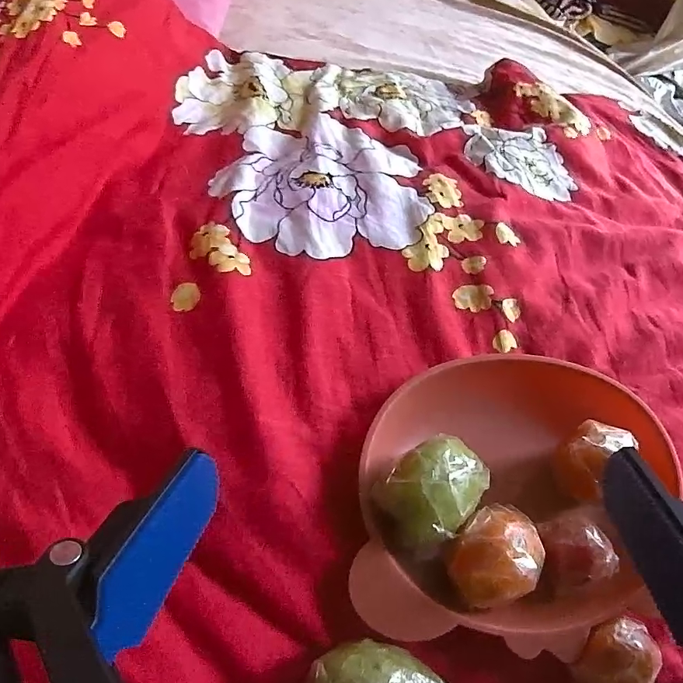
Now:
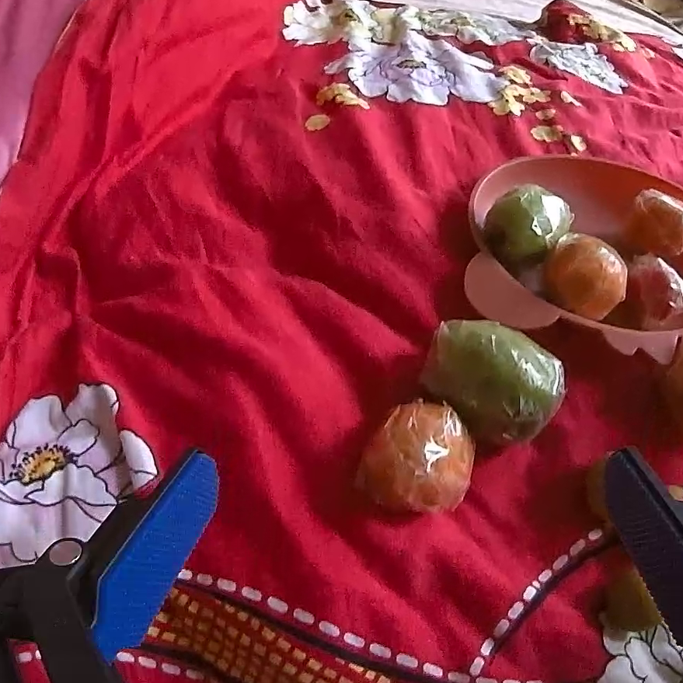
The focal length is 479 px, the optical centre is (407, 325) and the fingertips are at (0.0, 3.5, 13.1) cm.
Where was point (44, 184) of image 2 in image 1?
out of view
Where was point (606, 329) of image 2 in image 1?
[509, 635]
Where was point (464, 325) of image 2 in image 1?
[343, 672]
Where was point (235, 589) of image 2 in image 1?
out of view
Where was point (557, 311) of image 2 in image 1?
[456, 618]
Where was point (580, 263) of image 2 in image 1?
[487, 572]
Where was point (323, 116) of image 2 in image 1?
[193, 288]
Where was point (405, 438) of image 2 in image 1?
out of view
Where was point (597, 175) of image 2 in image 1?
[528, 378]
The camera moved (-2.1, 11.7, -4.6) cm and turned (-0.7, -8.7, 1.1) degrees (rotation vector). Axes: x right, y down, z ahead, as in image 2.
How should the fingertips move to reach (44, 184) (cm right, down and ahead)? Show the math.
Same point in image 1: out of view, so can't triangulate
Estimated depth ≈ 21.4 cm
Right of the camera ≈ -21.5 cm
Down from the camera ≈ -8.3 cm
Offset = (right, down, depth) - fingertips = (-21.5, -8.3, 21.4) - (0.0, 3.5, 13.1) = (-21.5, -11.8, 8.3) cm
Would closing now pinch that exact spot? no
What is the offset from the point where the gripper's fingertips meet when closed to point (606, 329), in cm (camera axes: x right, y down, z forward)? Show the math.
Same point in image 1: (509, 635)
Lens distortion: too large to triangulate
Estimated depth ≈ 19.6 cm
Right of the camera ≈ 8.7 cm
Down from the camera ≈ 0.2 cm
Offset = (right, down, depth) - fingertips = (8.7, 0.2, 19.6) - (0.0, 3.5, 13.1) = (8.7, -3.3, 6.5) cm
Would closing now pinch that exact spot? no
